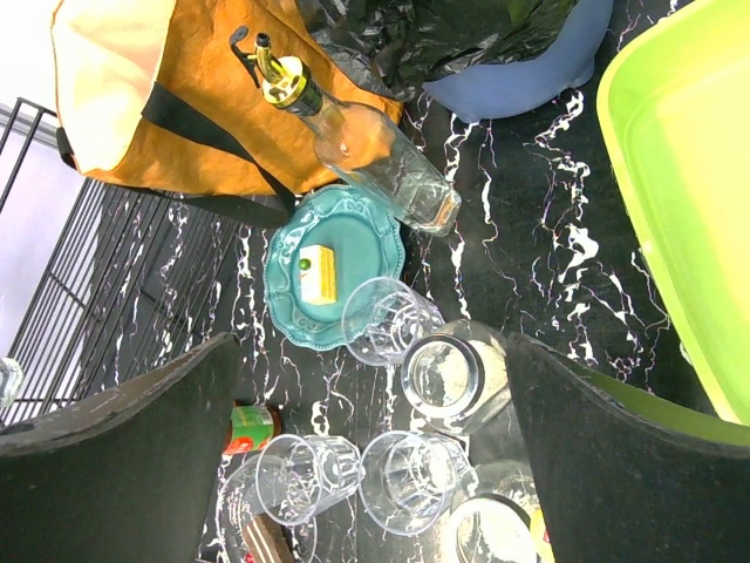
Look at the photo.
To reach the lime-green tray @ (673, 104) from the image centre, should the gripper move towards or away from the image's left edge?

away from

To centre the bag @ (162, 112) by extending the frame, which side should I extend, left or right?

left

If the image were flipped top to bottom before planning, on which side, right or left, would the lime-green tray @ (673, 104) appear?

right

